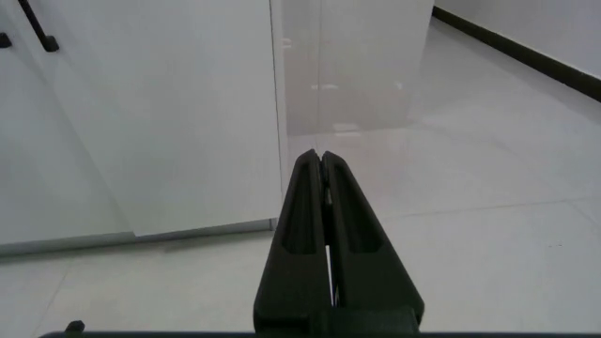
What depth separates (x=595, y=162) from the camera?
106.8cm

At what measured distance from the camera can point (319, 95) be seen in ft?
4.09

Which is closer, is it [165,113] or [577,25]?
[165,113]

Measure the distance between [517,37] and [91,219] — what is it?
222.6 cm

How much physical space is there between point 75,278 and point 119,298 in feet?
0.49

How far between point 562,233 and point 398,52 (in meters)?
0.80

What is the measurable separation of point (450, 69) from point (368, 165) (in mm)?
916

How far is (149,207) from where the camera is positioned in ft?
2.37

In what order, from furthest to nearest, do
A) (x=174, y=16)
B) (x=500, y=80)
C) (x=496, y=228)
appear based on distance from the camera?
(x=500, y=80) → (x=496, y=228) → (x=174, y=16)

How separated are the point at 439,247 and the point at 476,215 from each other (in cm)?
18.4

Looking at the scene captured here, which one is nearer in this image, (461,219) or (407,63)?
(461,219)

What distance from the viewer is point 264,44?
51.9cm

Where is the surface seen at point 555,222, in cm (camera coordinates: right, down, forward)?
(75.3, 15.3, 88.9)

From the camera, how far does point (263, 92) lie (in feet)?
1.88

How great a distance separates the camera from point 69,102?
0.55 m

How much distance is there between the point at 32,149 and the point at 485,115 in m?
1.52

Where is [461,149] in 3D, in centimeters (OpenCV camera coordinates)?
(60.7, -7.5, 113.9)

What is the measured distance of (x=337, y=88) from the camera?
4.065ft

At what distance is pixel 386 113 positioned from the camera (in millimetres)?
1353

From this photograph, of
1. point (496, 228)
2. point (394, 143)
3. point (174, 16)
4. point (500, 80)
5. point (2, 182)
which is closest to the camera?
point (174, 16)

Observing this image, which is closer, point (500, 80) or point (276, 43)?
point (276, 43)

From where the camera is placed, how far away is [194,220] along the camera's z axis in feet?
2.51

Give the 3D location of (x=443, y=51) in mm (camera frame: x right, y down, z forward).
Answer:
(850, -700, 1786)
